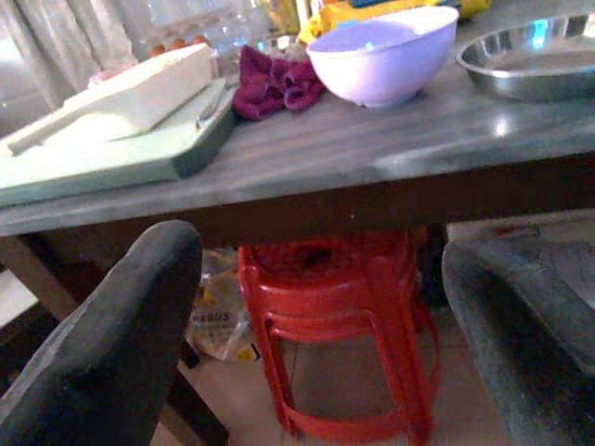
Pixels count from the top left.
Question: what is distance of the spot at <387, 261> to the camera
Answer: approximately 0.565 m

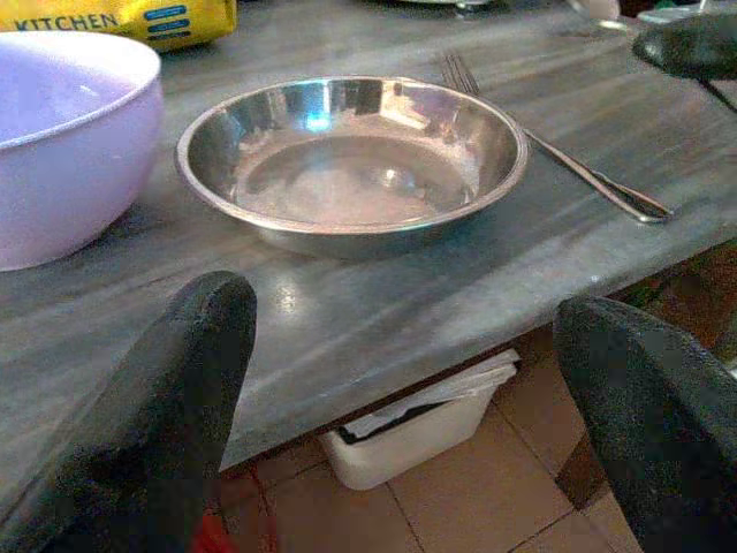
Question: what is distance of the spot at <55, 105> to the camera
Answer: approximately 0.221 m

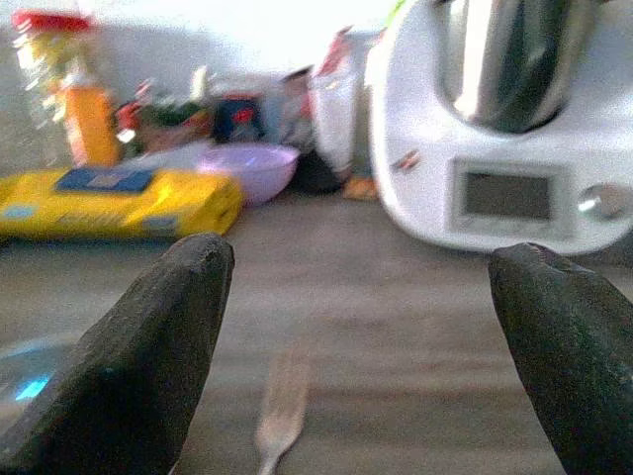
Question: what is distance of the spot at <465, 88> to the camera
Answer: approximately 0.451 m

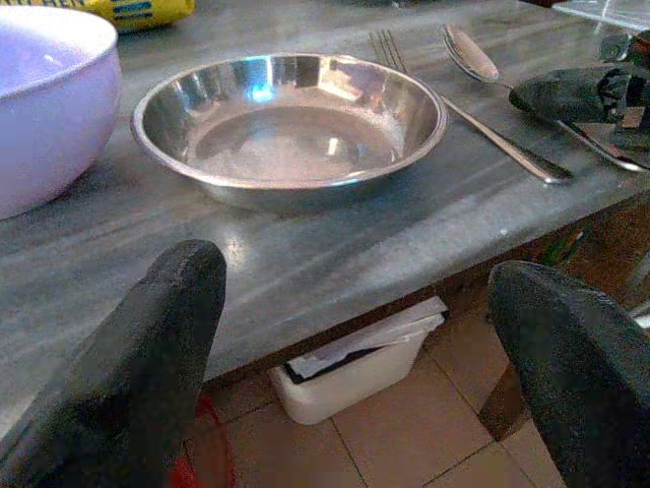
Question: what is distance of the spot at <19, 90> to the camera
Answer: approximately 0.136 m

